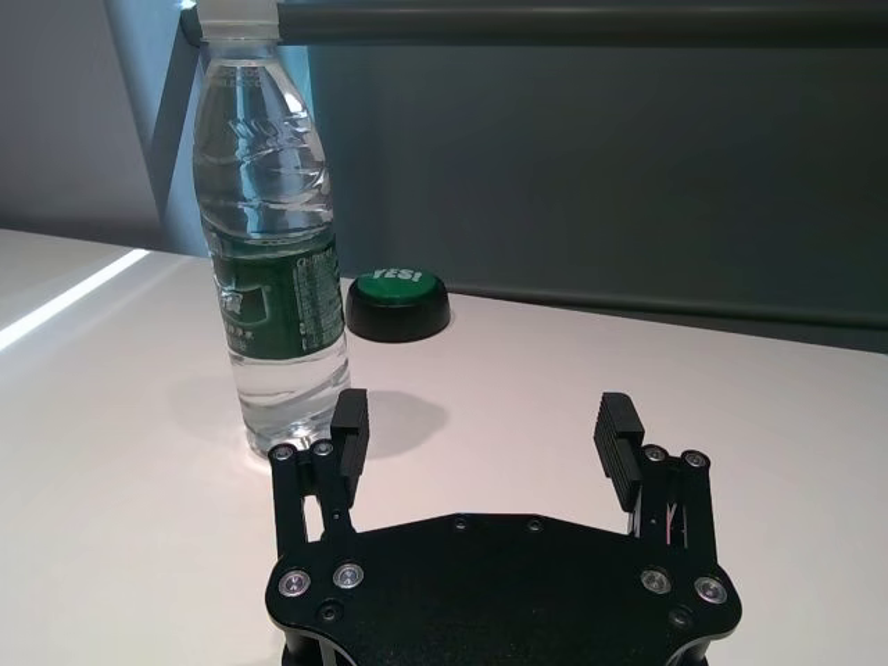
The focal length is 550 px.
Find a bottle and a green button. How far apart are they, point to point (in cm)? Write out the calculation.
Bottle: pixel (260, 169), depth: about 23.0 cm
Green button: pixel (390, 285), depth: about 43.3 cm
Difference across the image: about 4.5 cm
Depth difference = 43.3 - 23.0 = 20.3 cm
Total distance = sqrt(difference across the image^2 + depth difference^2) = sqrt(4.5^2 + 20.3^2) = 20.8 cm
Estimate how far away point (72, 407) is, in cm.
35.3
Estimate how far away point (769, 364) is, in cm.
39.9
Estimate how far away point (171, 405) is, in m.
0.354
